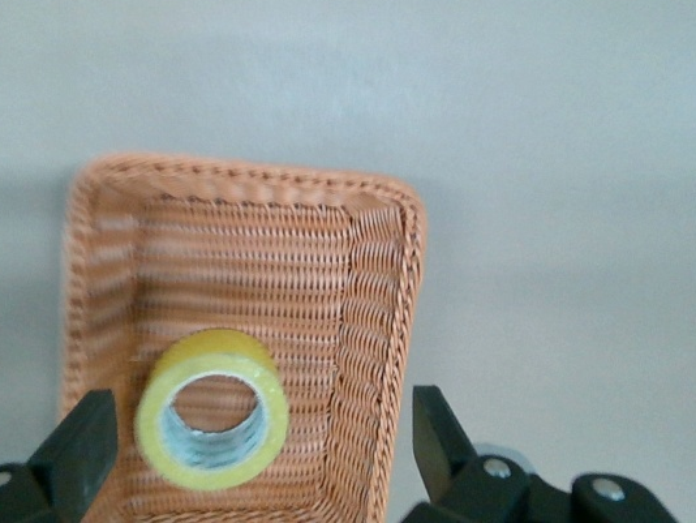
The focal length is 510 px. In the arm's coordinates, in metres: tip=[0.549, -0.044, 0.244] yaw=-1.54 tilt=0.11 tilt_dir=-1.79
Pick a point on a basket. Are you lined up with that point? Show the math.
Basket: at (301, 258)
Spot straight below the gripper: (248, 245)
Gap right in the picture ≈ 0.043 m
Gap up in the picture ≈ -0.012 m
Picture right, in the arm's axes = (cos(yaw), sin(yaw)) = (cos(-1.54), sin(-1.54)) = (0.031, -1.000)
Picture up, in the arm's axes = (-sin(yaw), cos(yaw)) = (1.000, 0.031)
Move = gap right × picture right + gap up × picture up = 0.043 × (0.031, -1.000) + (-0.012) × (1.000, 0.031) = (-0.011, -0.043) m
Goal = tip + move = (0.549, -0.044) + (-0.011, -0.043) = (0.538, -0.087) m
Length of the move = √((-0.011)² + (-0.043)²) = 0.044 m
Lined up (within 0.02 m)? 0.044 ≥ 0.02, so no
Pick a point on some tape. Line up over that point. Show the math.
Tape: at (194, 458)
Spot straight below the gripper: (248, 245)
Gap right in the picture ≈ -0.047 m
Gap up in the picture ≈ -0.160 m
Picture right, in the arm's axes = (cos(yaw), sin(yaw)) = (cos(-1.54), sin(-1.54)) = (0.031, -1.000)
Picture up, in the arm's axes = (-sin(yaw), cos(yaw)) = (1.000, 0.031)
Move = gap right × picture right + gap up × picture up = -0.047 × (0.031, -1.000) + (-0.160) × (1.000, 0.031) = (-0.161, 0.042) m
Goal = tip + move = (0.549, -0.044) + (-0.161, 0.042) = (0.388, -0.002) m
Length of the move = √((-0.161)² + 0.042²) = 0.166 m
Lined up to begin with (within 0.02 m)? 0.166 ≥ 0.02, so no
